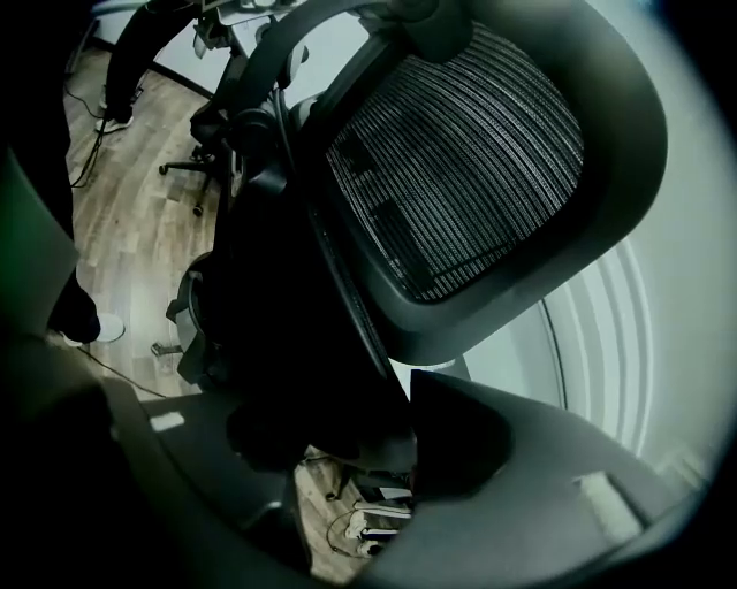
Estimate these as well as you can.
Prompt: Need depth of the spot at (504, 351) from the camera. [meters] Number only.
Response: 1.137

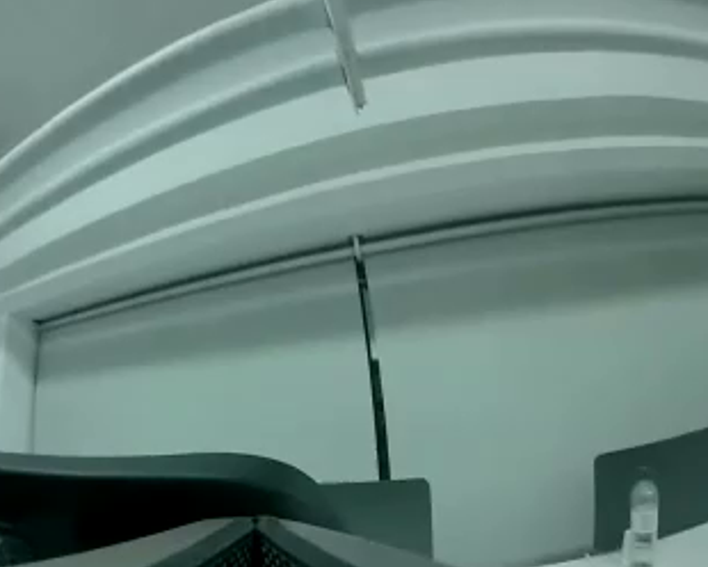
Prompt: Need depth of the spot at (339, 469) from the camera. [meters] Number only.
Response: 0.967

